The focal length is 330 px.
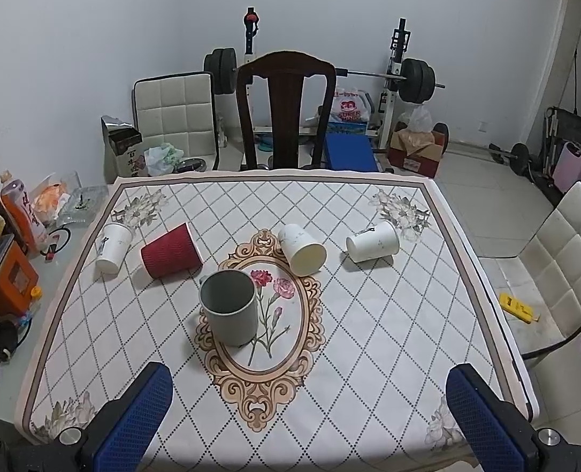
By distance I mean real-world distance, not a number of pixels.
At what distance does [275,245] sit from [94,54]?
1.08 metres

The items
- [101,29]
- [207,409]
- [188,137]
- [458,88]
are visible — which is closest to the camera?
[207,409]

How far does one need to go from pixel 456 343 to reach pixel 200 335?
0.44 meters

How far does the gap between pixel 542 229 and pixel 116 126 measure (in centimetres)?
170.6

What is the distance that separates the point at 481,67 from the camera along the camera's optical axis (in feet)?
6.94

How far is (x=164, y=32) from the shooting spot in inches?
62.98

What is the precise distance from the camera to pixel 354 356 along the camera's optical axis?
490mm

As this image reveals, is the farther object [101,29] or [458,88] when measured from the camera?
[458,88]

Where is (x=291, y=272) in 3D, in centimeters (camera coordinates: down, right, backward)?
(6.8, 0.2, -61.7)

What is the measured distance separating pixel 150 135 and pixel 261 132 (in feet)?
3.65

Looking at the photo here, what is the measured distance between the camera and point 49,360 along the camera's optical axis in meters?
0.45

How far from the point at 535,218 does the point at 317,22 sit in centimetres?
212.9

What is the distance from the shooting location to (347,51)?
207.7cm

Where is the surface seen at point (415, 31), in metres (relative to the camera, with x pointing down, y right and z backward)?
(-1.530, 0.878, -1.957)

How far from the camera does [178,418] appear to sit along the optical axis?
406mm

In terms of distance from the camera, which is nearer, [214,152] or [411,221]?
[411,221]

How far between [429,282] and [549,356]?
117.5 centimetres

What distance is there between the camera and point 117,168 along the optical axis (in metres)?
1.19

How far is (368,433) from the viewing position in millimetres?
394

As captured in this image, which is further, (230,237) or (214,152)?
(214,152)

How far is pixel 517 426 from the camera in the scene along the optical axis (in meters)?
0.06

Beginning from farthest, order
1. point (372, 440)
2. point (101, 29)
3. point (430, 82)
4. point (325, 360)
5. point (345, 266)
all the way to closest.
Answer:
point (430, 82) → point (101, 29) → point (345, 266) → point (325, 360) → point (372, 440)

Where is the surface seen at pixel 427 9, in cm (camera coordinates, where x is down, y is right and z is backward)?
(-167.4, 94.4, -182.8)
